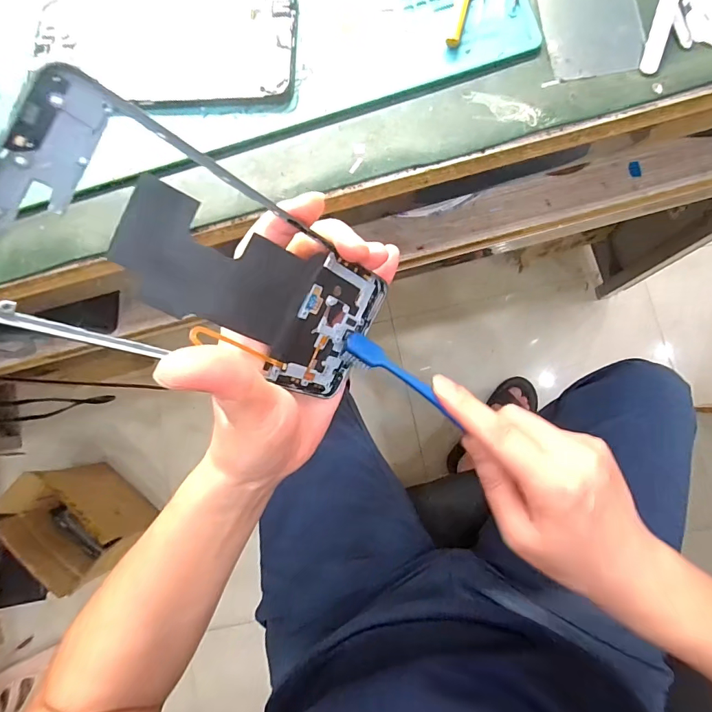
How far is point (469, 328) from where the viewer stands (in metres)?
0.941

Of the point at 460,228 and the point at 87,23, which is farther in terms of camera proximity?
the point at 460,228

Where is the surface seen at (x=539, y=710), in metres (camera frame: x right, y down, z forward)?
(0.124, 0.236, 0.275)

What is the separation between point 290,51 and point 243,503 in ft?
0.864

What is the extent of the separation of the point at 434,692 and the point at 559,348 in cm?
77.3

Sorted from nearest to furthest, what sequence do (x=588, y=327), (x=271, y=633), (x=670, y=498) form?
1. (x=670, y=498)
2. (x=271, y=633)
3. (x=588, y=327)

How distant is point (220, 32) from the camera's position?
0.252 metres

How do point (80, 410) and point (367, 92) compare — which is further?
point (80, 410)

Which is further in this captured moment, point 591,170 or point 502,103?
point 591,170

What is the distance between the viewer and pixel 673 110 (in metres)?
0.215

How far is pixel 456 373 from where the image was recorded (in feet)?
3.139

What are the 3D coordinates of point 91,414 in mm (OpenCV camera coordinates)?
(-675, 147, 1162)

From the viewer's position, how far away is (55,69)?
0.120 meters

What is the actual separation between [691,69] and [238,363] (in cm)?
28.2

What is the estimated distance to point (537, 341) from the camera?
909mm

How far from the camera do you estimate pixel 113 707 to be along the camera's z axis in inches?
10.96

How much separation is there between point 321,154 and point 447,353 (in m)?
0.761

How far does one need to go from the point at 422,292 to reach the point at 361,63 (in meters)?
0.756

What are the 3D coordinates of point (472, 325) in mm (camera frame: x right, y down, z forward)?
(275, -74, 938)

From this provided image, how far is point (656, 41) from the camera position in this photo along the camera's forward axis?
0.205m

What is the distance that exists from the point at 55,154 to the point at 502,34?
0.234m

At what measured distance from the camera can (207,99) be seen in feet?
0.821

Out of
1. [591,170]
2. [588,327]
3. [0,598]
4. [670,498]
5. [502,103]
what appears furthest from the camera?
[0,598]
